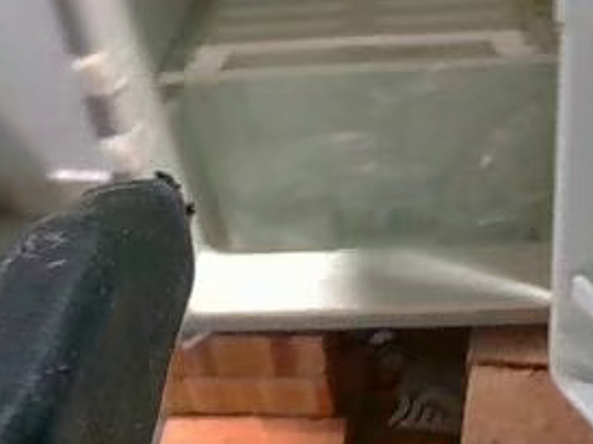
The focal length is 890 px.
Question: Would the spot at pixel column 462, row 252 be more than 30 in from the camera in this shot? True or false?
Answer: True.

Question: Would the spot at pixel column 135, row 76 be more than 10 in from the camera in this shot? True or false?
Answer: True.

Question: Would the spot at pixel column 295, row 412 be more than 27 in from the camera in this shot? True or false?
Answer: True.

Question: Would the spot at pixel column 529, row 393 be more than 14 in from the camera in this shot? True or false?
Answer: True.

